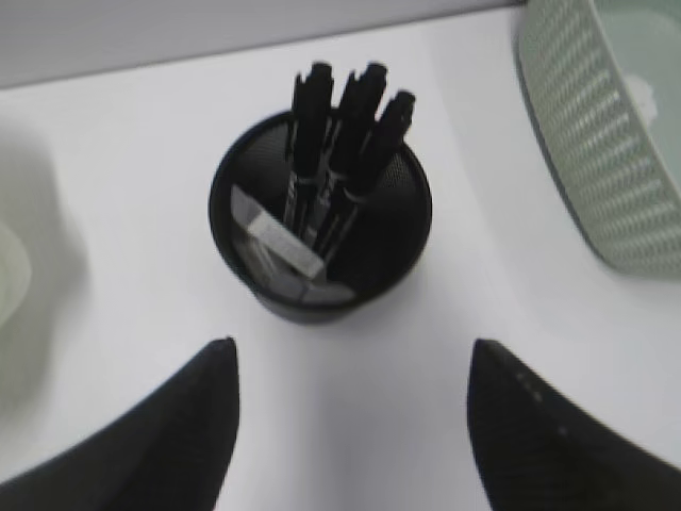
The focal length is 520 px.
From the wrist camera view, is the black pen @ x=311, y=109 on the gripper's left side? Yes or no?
yes
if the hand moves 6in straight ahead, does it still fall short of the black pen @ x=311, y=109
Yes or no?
no
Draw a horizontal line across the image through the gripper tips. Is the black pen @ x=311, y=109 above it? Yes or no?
yes
